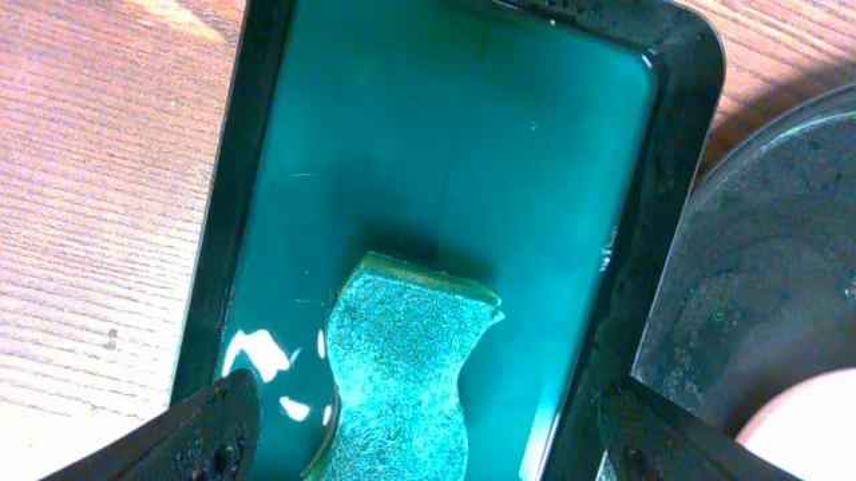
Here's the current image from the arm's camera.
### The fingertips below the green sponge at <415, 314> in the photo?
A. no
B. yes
B

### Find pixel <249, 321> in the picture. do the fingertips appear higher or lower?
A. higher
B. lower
B

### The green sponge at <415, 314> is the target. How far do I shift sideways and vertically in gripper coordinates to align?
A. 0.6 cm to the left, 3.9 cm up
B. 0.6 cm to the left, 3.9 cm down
B

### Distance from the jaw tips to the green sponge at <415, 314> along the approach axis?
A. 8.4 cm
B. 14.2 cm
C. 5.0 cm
A

